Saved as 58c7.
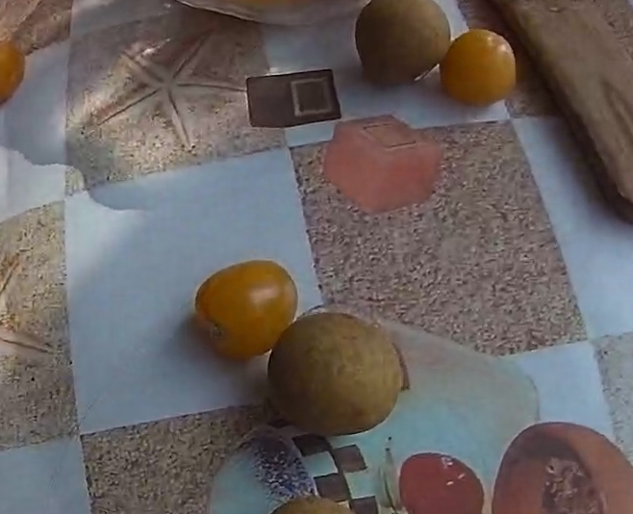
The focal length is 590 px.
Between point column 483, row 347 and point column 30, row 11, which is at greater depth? point column 30, row 11
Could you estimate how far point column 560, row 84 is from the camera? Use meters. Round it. 0.16 m
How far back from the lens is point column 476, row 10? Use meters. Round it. 0.18 m
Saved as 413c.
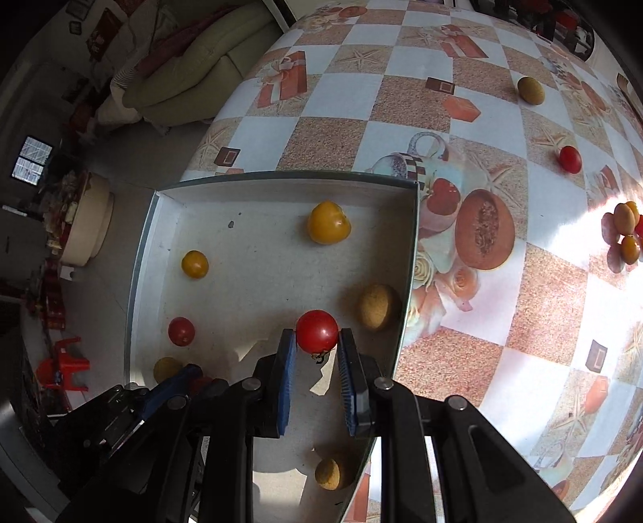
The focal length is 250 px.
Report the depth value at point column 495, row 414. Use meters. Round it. 0.10 m
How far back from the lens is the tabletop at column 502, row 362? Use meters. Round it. 0.11 m
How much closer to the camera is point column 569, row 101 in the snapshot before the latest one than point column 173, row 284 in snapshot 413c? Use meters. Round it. 0.04 m
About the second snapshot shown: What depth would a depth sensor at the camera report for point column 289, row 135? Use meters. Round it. 0.19 m
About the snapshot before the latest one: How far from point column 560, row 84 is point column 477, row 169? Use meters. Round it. 0.04 m
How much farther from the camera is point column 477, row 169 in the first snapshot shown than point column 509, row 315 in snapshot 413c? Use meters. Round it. 0.04 m
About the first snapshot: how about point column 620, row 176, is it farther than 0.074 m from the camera yes
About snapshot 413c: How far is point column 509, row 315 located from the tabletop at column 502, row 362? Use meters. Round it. 0.03 m
